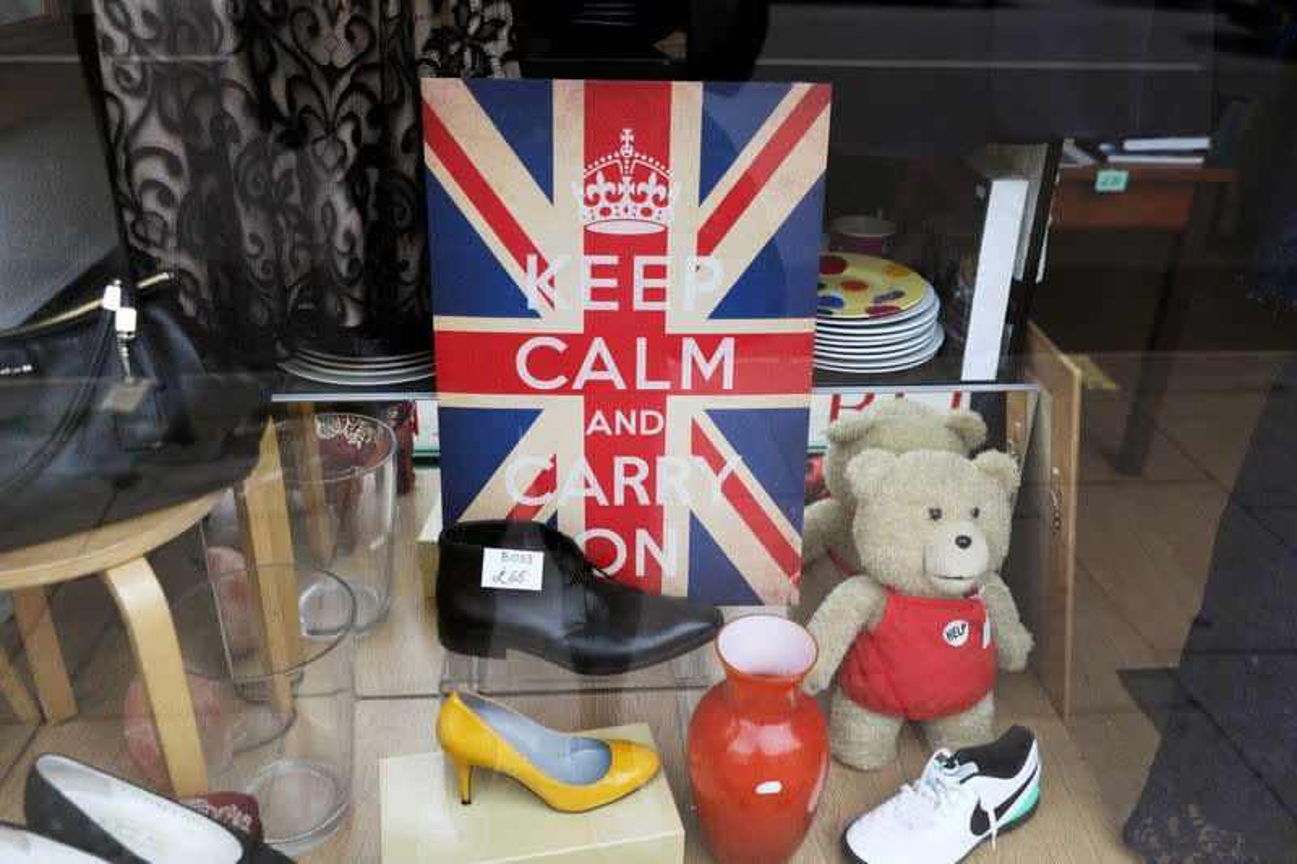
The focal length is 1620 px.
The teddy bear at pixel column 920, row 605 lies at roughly 64.5 in from the camera.
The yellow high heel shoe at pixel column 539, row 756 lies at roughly 61.0 in from the camera.
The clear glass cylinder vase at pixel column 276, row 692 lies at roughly 61.1 in from the camera.
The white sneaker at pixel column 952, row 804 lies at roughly 62.4 in from the camera.
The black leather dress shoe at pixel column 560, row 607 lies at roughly 64.2 in from the camera.
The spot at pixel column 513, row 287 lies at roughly 61.4 in from the camera.
